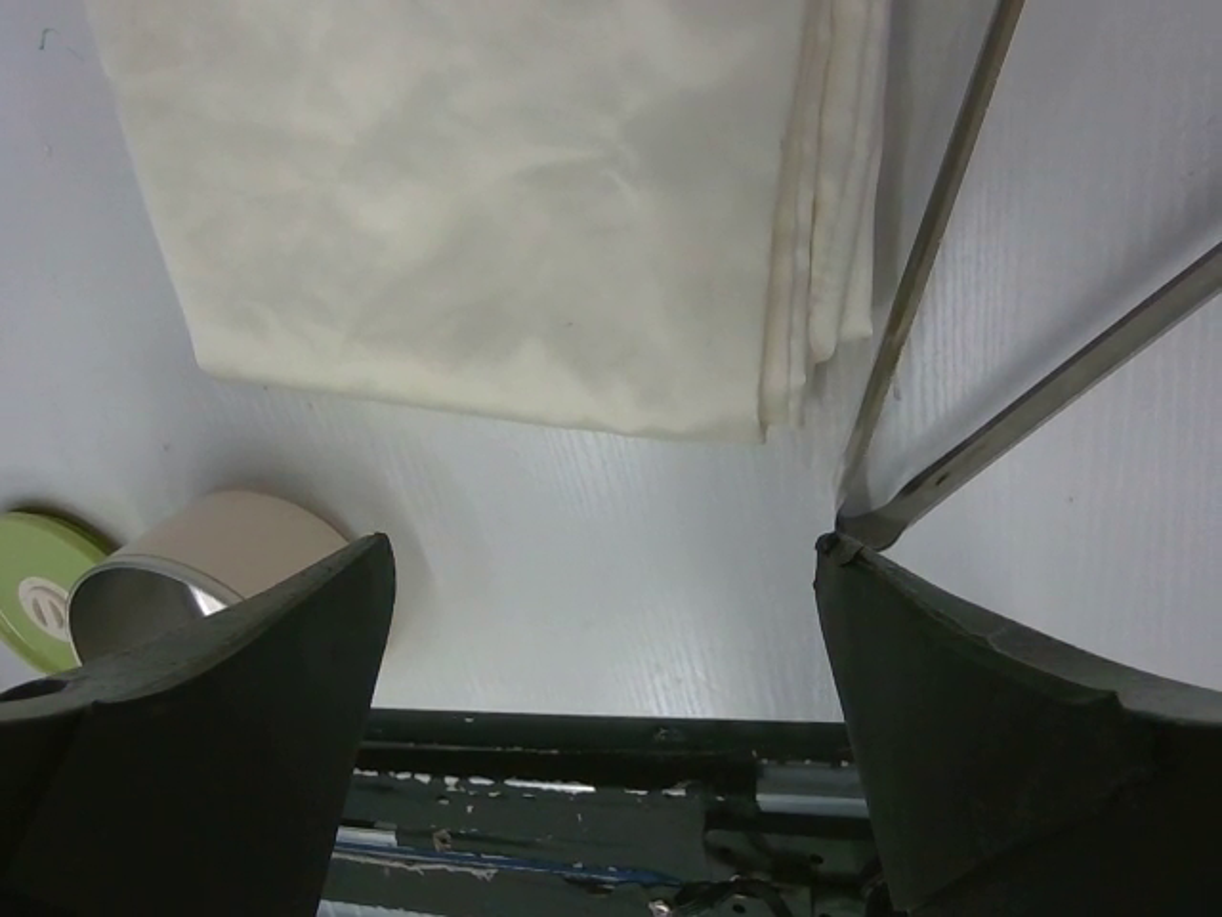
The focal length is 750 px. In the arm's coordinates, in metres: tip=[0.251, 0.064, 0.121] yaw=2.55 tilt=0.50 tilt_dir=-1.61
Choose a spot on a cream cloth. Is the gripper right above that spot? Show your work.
Cream cloth: at (541, 211)
Going straight down, the gripper lands at: (685, 389)
Offset right in the image ≈ -0.046 m
Offset up in the image ≈ 0.049 m
Image right, in the arm's axes = (cos(yaw), sin(yaw)) = (cos(2.55), sin(2.55)) = (-0.830, 0.558)
Image up, in the arm's axes = (-sin(yaw), cos(yaw)) = (-0.558, -0.830)
Move = offset right × image right + offset up × image up = -0.046 × (-0.830, 0.558) + 0.049 × (-0.558, -0.830) = (0.011, -0.066) m
Goal = tip + move = (0.251, 0.064) + (0.011, -0.066) = (0.262, -0.002) m
Distance to move = √(0.011² + (-0.066)²) = 0.067 m
Lined up (within 0.02 m)? 0.067 ≥ 0.02, so no
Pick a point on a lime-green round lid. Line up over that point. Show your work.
Lime-green round lid: at (48, 553)
Going straight down, the gripper lands at: (685, 389)
Offset right in the image ≈ -0.319 m
Offset up in the image ≈ -0.125 m
Image right, in the arm's axes = (cos(yaw), sin(yaw)) = (cos(2.55), sin(2.55)) = (-0.830, 0.558)
Image up, in the arm's axes = (-sin(yaw), cos(yaw)) = (-0.558, -0.830)
Move = offset right × image right + offset up × image up = -0.319 × (-0.830, 0.558) + (-0.125) × (-0.558, -0.830) = (0.335, -0.074) m
Goal = tip + move = (0.251, 0.064) + (0.335, -0.074) = (0.586, -0.010) m
Distance to move = √(0.335² + (-0.074)²) = 0.343 m
Already lined up (within 0.02 m)? 0.343 ≥ 0.02, so no
